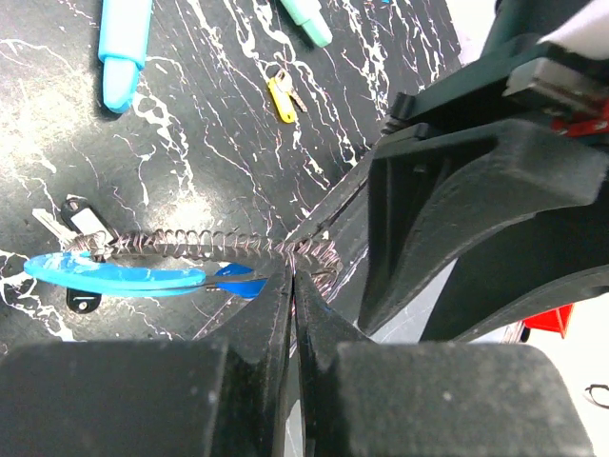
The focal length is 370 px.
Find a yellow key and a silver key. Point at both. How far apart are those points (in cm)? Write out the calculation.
Yellow key: pixel (282, 99), depth ≈ 39.3 cm
Silver key: pixel (284, 80), depth ≈ 39.7 cm
Difference in the image plane ≈ 2.2 cm
Depth difference = 39.7 - 39.3 = 0.4 cm
Distance = sqrt(difference in the image plane^2 + depth difference^2) = sqrt(2.2^2 + 0.4^2) = 2.2 cm
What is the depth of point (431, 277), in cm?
13.0
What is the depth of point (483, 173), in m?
0.08
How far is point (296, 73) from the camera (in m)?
0.41
